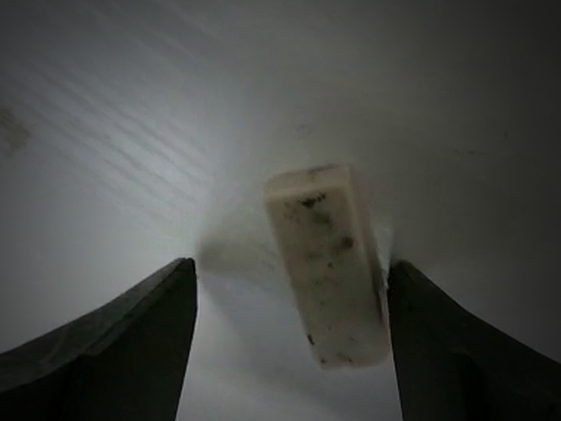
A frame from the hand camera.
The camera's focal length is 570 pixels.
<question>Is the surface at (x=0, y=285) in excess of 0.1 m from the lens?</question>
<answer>yes</answer>
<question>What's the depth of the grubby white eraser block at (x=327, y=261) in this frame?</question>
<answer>roughly 0.137 m</answer>
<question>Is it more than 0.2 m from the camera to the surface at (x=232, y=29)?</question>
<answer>no</answer>
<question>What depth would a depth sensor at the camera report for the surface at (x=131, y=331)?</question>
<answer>roughly 0.101 m</answer>
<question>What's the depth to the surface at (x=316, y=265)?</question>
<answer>roughly 0.138 m</answer>
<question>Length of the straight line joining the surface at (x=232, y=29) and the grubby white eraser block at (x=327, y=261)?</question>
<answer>roughly 0.057 m</answer>
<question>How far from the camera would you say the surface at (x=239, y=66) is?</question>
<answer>roughly 0.128 m</answer>
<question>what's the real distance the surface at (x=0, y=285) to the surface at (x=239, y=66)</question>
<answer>roughly 0.099 m</answer>
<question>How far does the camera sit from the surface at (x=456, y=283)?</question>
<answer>roughly 0.146 m</answer>
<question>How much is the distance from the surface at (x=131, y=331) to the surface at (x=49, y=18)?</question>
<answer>roughly 0.075 m</answer>
